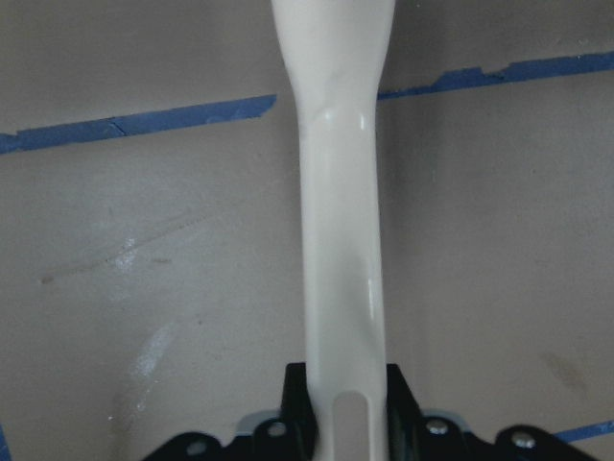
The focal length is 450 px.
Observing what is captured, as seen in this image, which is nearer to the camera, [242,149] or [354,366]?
[354,366]

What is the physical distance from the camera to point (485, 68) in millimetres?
233

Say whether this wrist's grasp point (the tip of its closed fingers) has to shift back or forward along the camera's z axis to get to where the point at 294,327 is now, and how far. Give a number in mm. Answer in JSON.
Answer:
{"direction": "forward", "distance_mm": 91}

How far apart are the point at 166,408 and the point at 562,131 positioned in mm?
270

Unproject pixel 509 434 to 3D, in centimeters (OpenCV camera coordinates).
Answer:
(4.8, 4.9, 10.7)

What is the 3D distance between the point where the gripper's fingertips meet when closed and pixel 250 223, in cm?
10.6

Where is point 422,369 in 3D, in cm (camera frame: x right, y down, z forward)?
(6.8, 8.3, 26.8)

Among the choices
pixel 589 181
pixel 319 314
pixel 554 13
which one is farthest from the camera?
pixel 589 181

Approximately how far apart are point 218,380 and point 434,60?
0.683 ft

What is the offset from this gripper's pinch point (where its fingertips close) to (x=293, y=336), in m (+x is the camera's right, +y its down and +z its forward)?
(-0.021, 0.002, 0.092)

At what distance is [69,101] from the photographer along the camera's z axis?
0.691ft

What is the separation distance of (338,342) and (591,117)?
21.4 centimetres

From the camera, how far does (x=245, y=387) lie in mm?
256

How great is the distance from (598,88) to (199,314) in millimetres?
251

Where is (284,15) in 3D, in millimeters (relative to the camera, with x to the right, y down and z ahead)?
(-7, -64, 132)

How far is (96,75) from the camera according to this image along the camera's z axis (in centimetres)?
21.0

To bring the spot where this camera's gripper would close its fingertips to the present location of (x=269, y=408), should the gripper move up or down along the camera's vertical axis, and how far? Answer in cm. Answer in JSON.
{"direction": "down", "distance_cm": 4.6}

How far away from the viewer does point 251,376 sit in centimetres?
25.5

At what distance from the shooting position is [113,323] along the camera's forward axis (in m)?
0.237

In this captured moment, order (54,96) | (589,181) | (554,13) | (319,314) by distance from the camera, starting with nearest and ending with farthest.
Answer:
(319,314), (54,96), (554,13), (589,181)

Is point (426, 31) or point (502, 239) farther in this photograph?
point (502, 239)

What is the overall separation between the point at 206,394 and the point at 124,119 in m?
0.155

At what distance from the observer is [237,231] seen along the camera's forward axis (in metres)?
0.235

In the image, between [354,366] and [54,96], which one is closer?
[354,366]

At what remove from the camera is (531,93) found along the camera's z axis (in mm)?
239

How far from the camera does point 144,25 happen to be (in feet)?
0.682
